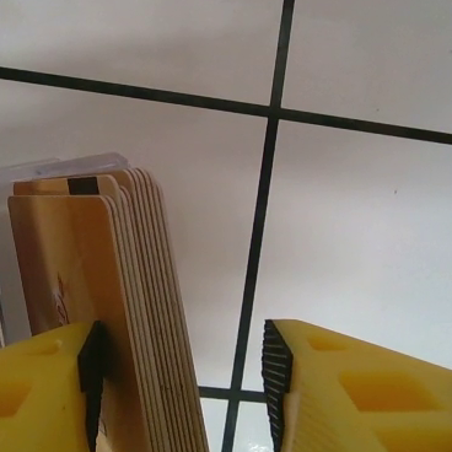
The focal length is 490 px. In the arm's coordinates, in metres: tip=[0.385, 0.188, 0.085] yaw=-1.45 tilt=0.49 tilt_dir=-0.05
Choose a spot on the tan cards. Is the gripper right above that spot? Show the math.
Tan cards: pixel (77, 263)
Going straight down, the gripper lands at: (184, 347)
Offset right in the picture: about -0.021 m
Offset up in the picture: about 0.016 m
Picture right, in the arm's axes = (cos(yaw), sin(yaw)) = (cos(-1.45), sin(-1.45)) = (0.121, -0.993)
Picture up, in the arm's axes = (-sin(yaw), cos(yaw)) = (0.993, 0.121)
Move = offset right * picture right + offset up * picture up = -0.021 * (0.121, -0.993) + 0.016 * (0.993, 0.121) = (0.013, 0.023) m
Goal = tip + move = (0.385, 0.188) + (0.013, 0.023) = (0.398, 0.211) m
Distance to move = sqrt(0.013^2 + 0.023^2) = 0.026 m
Lined up (within 0.02 m)? 0.026 >= 0.02, so no
